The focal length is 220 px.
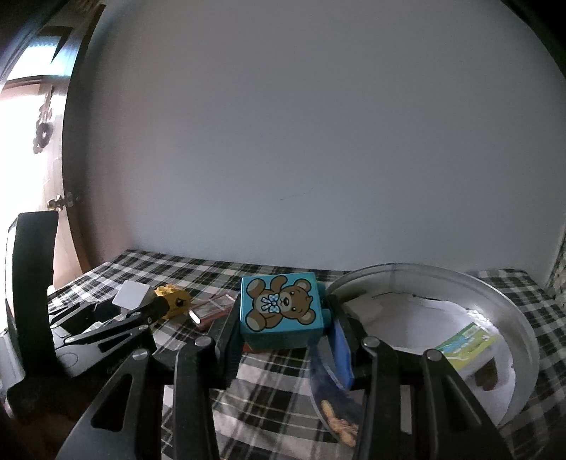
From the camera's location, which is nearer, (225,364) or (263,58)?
(225,364)

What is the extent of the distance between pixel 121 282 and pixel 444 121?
0.730 m

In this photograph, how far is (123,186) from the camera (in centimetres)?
51.4

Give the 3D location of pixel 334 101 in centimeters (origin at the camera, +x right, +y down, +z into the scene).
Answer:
(8.6, -24.6, 31.5)

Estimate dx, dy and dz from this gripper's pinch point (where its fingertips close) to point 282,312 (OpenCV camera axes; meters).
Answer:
(-0.002, -0.004, -0.030)

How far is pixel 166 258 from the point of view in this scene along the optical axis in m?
0.508

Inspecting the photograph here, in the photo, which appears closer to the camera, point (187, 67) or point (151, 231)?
point (187, 67)

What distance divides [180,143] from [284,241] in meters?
0.327

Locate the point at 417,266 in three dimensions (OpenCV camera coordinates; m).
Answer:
(0.198, 0.036, 0.282)

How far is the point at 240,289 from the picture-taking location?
0.368m

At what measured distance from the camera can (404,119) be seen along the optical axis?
11.51 inches

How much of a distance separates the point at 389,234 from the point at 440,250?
0.122 metres

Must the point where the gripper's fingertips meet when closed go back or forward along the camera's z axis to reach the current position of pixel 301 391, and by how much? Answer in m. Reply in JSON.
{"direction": "forward", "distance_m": 0.049}

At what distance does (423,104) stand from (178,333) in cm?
54.0

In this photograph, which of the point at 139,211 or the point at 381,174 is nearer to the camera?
the point at 381,174

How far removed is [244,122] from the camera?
37.1 cm

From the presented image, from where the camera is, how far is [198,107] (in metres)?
0.380

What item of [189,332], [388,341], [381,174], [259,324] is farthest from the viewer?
[381,174]

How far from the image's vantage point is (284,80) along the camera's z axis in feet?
1.049

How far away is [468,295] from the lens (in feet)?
0.746

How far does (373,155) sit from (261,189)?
0.715 feet

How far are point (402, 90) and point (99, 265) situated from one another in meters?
1.166

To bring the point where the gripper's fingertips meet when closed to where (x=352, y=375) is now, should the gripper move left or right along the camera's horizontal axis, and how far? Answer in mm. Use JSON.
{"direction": "right", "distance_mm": 22}

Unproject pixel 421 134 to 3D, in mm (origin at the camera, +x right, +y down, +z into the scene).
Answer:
(240, -191, 293)

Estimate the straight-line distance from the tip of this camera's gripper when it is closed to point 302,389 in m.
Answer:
0.122

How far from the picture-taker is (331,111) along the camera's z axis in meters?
0.324

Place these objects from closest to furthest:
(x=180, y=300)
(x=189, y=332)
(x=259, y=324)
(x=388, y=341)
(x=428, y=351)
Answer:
(x=428, y=351) < (x=259, y=324) < (x=388, y=341) < (x=189, y=332) < (x=180, y=300)
